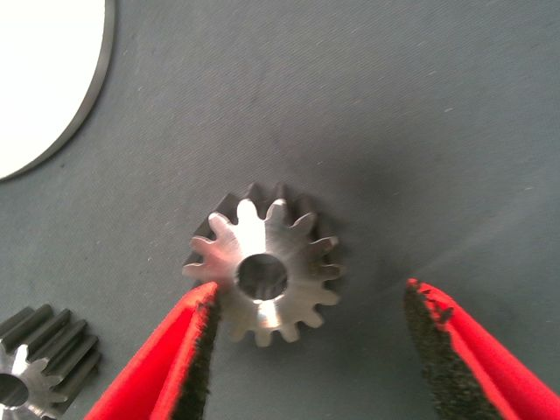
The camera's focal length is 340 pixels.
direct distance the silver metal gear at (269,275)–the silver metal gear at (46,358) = 3 inches
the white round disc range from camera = 4 inches
